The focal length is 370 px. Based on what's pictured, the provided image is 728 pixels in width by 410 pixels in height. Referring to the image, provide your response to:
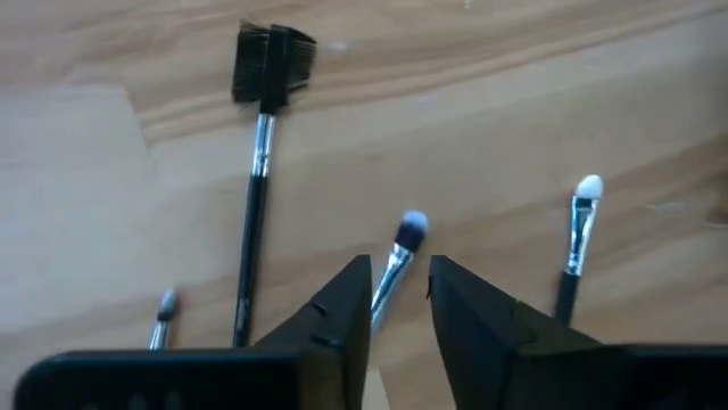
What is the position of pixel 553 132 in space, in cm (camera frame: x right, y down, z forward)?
(6.8, -2.8, 13.9)

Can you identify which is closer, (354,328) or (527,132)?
(354,328)

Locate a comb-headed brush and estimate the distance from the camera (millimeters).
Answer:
[261, 125], 128 millimeters

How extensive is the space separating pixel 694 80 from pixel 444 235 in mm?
112

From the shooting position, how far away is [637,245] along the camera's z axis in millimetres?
149

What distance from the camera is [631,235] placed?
14.8 cm

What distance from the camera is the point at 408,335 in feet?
0.48

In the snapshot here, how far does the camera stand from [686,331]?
0.520 feet

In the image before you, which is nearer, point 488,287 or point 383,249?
point 488,287

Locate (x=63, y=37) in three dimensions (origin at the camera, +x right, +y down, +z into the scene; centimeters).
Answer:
(-10.1, -5.5, 12.0)

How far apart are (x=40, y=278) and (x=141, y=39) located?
0.09 m

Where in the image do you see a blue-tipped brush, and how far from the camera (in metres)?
[400,246], 0.141 metres

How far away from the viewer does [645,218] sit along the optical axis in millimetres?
148

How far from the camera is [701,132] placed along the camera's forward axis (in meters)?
0.14

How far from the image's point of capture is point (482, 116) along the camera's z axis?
0.444 ft

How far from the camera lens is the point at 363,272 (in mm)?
91

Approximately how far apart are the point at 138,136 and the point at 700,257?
223mm

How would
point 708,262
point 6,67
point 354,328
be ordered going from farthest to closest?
point 708,262
point 6,67
point 354,328

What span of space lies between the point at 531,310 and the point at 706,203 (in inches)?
5.17
